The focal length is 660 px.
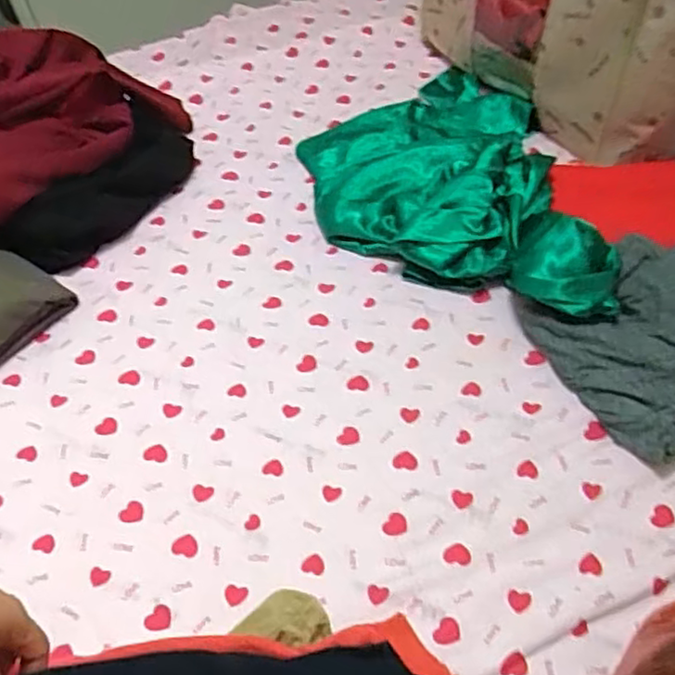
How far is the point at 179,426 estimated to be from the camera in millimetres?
661

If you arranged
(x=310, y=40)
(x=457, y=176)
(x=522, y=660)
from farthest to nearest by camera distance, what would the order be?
(x=310, y=40) → (x=457, y=176) → (x=522, y=660)

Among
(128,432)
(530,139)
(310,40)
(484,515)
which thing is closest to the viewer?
(484,515)

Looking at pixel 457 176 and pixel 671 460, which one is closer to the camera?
pixel 671 460

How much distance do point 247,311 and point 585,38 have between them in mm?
523

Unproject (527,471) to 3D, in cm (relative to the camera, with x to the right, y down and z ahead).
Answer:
(17.5, 12.4, 61.0)

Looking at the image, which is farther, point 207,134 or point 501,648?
point 207,134

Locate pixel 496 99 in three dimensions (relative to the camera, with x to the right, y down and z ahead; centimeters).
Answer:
(22.7, -34.0, 94.4)

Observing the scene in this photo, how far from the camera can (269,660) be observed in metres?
0.47

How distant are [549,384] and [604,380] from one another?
0.170ft

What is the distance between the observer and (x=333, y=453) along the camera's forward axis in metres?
0.63

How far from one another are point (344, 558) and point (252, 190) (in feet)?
1.68

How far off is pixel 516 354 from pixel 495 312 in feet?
0.19

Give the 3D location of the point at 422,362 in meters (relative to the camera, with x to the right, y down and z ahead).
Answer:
(0.089, 0.026, 0.690)

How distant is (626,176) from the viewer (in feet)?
2.73

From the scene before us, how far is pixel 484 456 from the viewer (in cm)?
61.9

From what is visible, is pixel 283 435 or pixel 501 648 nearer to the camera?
pixel 501 648

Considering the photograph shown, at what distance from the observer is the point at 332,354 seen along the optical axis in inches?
27.65

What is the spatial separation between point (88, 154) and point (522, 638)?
70.0 centimetres

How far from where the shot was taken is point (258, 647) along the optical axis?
1.578ft

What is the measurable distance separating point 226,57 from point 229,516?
0.77 metres

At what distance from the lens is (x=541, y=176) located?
31.35 inches

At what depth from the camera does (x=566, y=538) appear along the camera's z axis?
1.869 feet
